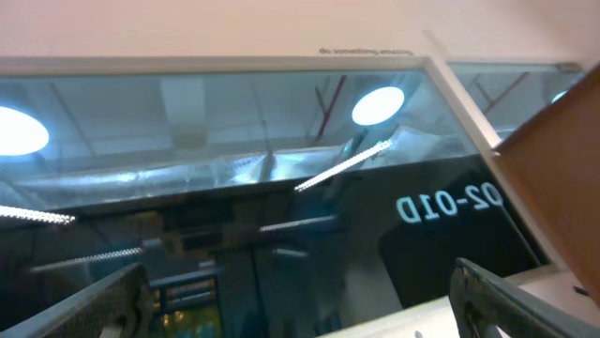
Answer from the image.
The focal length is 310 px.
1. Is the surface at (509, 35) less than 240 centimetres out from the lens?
yes
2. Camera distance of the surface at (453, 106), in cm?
about 95.8 centimetres
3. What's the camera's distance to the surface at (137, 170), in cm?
about 74.3 centimetres
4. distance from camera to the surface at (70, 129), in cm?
about 69.4 centimetres
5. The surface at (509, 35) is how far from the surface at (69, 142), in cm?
about 146.0 centimetres
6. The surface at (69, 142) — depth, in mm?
about 701 millimetres
